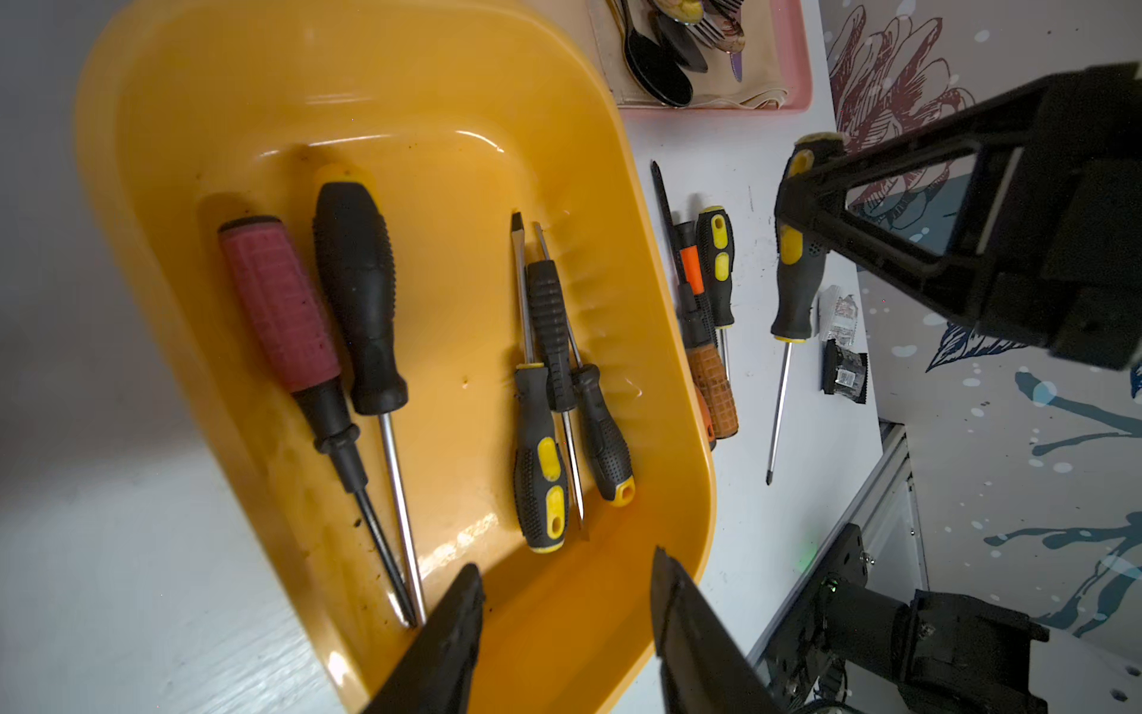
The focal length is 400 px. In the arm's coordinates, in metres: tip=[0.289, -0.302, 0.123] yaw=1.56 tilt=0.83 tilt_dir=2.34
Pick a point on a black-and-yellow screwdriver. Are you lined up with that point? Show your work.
Black-and-yellow screwdriver: pixel (797, 271)
Where the gripper would land if lowered straight down: (425, 487)
Error right in the picture ≈ 0.108 m
Error up in the picture ≈ 0.084 m
Picture right, in the arm's axes = (cos(yaw), sin(yaw)) = (cos(1.56), sin(1.56)) = (0.011, 1.000)
Picture up, in the arm's axes = (-sin(yaw), cos(yaw)) = (-1.000, 0.011)
Move = error right × picture right + error up × picture up = 0.108 × (0.011, 1.000) + 0.084 × (-1.000, 0.011) = (-0.083, 0.109) m
Goal = tip + move = (0.289, -0.302) + (-0.083, 0.109) = (0.206, -0.193) m
Distance to move = √((-0.083)² + 0.109²) = 0.137 m
Lined up (within 0.02 m)? 0.137 ≥ 0.02, so no
